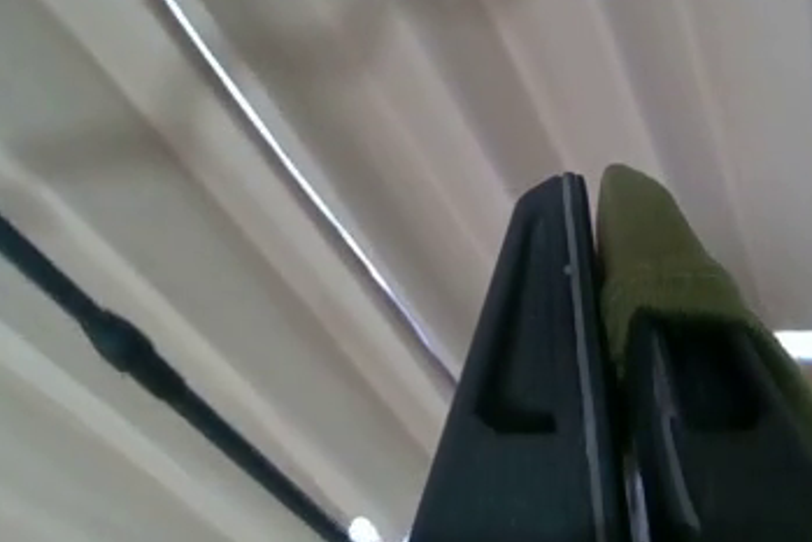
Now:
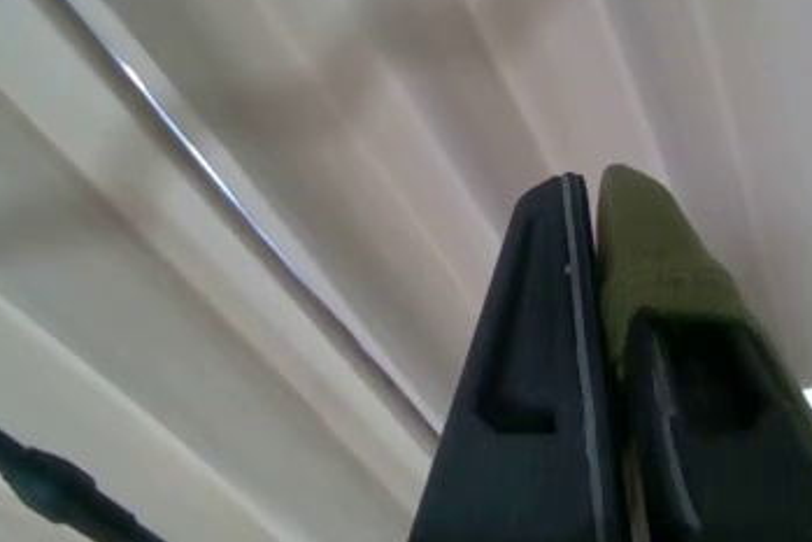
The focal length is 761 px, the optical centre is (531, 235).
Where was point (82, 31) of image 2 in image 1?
out of view
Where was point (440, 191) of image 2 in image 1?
[444, 131]
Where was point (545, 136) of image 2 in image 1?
[537, 87]
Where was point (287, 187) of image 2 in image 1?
[311, 122]
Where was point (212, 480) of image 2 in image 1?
[238, 393]
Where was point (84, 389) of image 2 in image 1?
[131, 302]
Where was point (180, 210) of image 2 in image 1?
[219, 142]
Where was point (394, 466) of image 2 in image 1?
[399, 387]
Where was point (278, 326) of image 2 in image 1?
[300, 250]
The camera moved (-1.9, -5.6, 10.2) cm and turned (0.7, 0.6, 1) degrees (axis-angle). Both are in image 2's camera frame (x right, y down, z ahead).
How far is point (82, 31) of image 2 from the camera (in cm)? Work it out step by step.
Match in image 1: out of view, so can't triangulate
Depth ≈ 54.2 cm
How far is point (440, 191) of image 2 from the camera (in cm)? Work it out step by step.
Match in image 1: (444, 131)
Lens distortion: small
Corrected for the turn = (444, 131) rotated by (-0.7, -0.6, -1) degrees = (434, 142)
Parallax in y = 142 − 191 = -49 px
Pixels from centre = 142 − 235 = -93 px
Depth = (focal length × move down − pixels from centre × move ahead) / parallax = (761 × (-5.6) − (-93) × 10.2) / (-49) = (-4261.6 − (-948.6)) / (-49) = -3313 / (-49) = 67.6 cm
